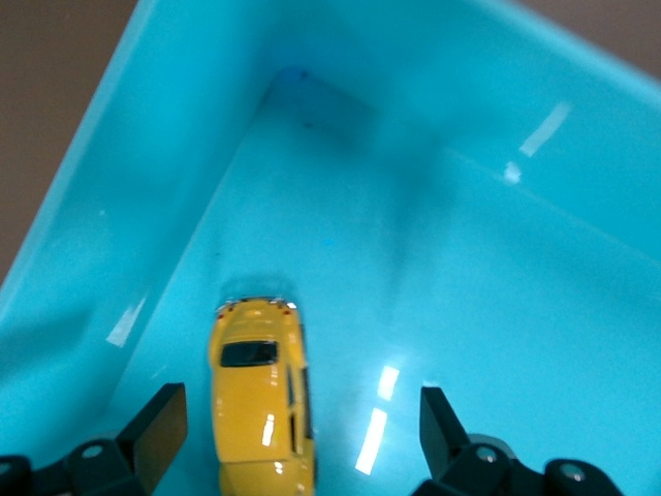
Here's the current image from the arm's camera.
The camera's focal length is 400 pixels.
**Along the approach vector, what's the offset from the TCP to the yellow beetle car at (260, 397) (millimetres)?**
13mm

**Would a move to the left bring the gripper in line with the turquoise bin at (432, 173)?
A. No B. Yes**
A. No

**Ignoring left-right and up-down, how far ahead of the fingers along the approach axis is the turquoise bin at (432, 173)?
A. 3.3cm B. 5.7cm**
B. 5.7cm

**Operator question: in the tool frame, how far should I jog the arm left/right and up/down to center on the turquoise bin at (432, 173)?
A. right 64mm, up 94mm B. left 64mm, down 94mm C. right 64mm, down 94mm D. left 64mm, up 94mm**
A. right 64mm, up 94mm

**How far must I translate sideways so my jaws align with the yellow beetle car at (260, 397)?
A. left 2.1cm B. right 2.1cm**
A. left 2.1cm

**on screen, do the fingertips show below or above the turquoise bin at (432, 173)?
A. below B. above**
A. below

